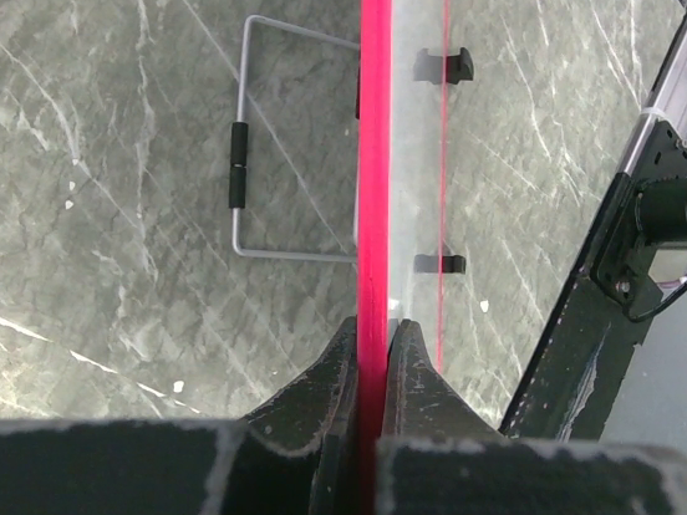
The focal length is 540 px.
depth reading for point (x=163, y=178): 0.33 metres
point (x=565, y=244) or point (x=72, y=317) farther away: point (x=565, y=244)
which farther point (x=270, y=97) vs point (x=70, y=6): point (x=270, y=97)
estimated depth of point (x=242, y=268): 0.35 metres
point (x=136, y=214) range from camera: 0.33 metres
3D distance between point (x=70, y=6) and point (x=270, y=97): 0.12 metres
